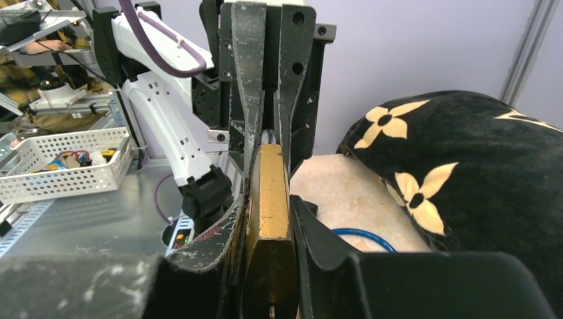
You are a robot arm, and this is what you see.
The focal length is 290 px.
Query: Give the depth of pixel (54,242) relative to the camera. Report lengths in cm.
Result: About 59.3 cm.
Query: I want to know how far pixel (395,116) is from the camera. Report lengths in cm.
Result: About 61.7 cm.
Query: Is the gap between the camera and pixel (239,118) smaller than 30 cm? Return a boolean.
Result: True
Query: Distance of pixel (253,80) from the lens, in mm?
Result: About 163 mm.
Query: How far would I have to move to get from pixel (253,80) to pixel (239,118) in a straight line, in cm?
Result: About 3.1 cm.
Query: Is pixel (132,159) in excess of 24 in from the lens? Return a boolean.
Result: True
